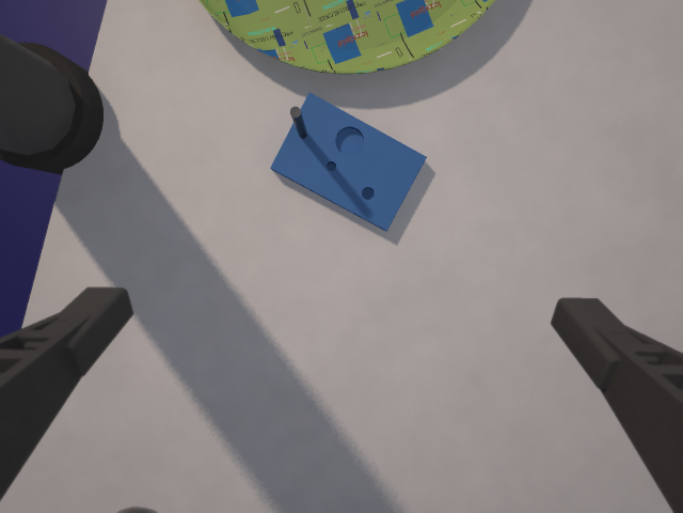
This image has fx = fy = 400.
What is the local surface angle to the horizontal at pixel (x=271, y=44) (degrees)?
Approx. 28°

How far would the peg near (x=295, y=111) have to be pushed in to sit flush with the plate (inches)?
Approx. 2 inches

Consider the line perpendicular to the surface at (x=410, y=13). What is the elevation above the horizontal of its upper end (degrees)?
Approx. 90°

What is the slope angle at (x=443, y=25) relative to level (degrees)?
Approx. 22°

